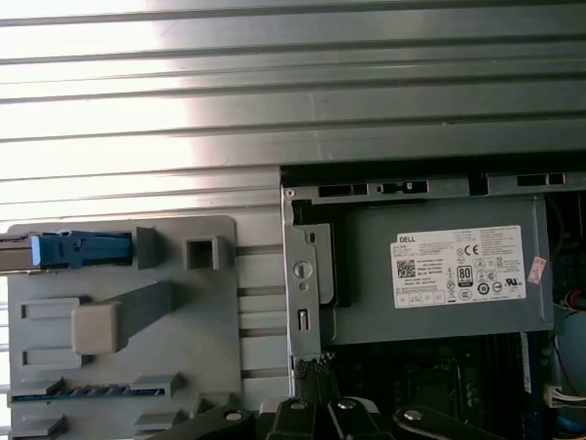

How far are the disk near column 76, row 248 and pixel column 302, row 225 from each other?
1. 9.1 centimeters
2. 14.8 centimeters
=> 2
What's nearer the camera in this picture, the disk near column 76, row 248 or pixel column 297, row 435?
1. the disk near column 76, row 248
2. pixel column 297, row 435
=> 2
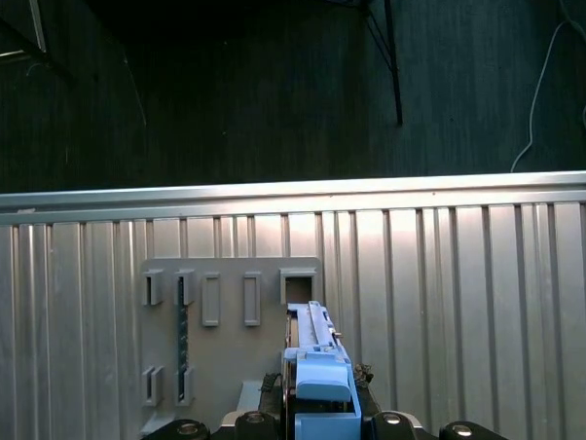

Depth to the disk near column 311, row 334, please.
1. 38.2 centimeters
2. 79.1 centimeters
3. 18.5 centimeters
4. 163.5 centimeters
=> 3
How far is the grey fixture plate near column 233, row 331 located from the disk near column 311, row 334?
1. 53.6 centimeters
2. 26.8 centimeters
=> 2
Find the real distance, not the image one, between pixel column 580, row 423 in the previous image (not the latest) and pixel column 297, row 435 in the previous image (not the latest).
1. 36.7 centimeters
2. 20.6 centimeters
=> 1
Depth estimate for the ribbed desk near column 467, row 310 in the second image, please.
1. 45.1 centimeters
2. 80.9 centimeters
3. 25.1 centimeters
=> 1
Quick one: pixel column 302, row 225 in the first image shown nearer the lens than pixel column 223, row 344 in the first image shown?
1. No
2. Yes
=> 2
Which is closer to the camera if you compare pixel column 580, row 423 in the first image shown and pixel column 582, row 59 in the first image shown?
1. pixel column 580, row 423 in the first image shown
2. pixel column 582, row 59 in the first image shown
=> 1
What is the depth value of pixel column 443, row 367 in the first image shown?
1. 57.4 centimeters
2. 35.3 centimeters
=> 2
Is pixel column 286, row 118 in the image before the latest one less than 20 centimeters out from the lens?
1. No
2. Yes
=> 1
